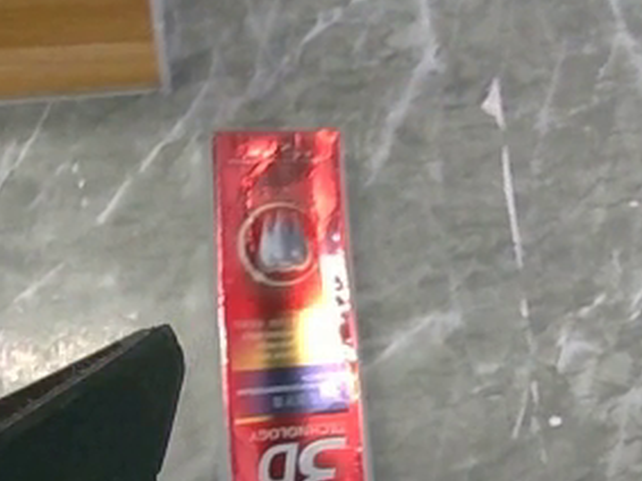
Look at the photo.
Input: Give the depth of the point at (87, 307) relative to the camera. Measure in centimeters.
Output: About 40.2 centimetres.
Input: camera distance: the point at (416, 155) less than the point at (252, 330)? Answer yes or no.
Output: No.
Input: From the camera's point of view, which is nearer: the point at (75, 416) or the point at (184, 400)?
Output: The point at (75, 416).
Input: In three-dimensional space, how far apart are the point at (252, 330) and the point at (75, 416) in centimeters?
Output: About 25.1 centimetres.
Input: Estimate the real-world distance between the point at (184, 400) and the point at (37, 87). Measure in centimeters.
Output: About 14.9 centimetres.
